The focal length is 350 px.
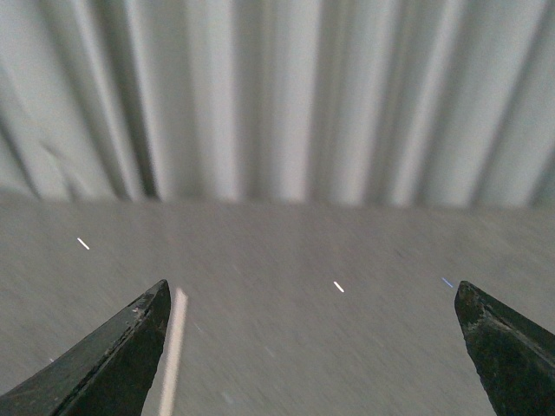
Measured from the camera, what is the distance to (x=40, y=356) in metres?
0.38

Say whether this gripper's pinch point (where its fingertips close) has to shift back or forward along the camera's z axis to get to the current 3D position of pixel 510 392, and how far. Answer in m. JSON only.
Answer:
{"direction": "back", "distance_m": 0.021}

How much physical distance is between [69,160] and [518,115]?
0.83 m

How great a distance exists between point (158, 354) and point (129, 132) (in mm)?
612

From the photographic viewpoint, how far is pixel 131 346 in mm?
77

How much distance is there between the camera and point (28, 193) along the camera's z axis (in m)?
0.67

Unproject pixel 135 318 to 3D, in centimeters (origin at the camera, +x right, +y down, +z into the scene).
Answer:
(-3.3, 2.5, 8.0)

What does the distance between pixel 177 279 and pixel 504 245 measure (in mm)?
539

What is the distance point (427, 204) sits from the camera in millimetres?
691

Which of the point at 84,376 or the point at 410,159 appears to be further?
the point at 410,159

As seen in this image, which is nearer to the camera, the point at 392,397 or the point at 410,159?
the point at 392,397

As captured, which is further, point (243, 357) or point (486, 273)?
point (486, 273)

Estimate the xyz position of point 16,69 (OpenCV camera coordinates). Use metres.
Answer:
(-0.402, -0.219, 0.527)

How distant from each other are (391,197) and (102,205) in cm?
56.9

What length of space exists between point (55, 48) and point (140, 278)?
0.38m

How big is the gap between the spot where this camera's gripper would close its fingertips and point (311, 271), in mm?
420

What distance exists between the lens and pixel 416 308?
0.46 m

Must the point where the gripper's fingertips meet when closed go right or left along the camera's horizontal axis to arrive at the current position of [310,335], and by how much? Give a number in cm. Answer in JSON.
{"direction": "right", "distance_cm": 3.2}

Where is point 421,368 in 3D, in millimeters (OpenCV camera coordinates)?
(161, 177, 386)

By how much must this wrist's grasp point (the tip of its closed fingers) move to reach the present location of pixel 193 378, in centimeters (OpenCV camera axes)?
(-9.8, 15.6, 26.7)

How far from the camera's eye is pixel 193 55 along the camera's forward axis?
57.6cm

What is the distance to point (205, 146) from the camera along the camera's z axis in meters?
0.67

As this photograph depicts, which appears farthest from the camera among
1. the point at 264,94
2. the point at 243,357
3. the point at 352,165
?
the point at 352,165

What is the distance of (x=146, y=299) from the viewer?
0.285 feet

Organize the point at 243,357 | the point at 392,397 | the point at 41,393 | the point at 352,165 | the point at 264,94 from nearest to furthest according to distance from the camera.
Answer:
the point at 41,393
the point at 392,397
the point at 243,357
the point at 264,94
the point at 352,165

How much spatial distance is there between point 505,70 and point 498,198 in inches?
10.86

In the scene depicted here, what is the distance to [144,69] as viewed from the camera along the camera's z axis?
0.55 m
